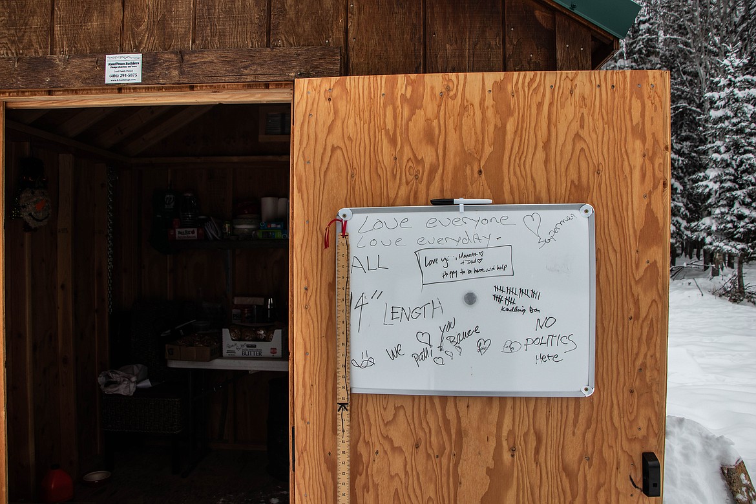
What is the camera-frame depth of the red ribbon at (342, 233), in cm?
191.3
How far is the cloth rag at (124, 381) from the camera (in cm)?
385.0
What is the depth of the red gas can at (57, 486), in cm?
328.1
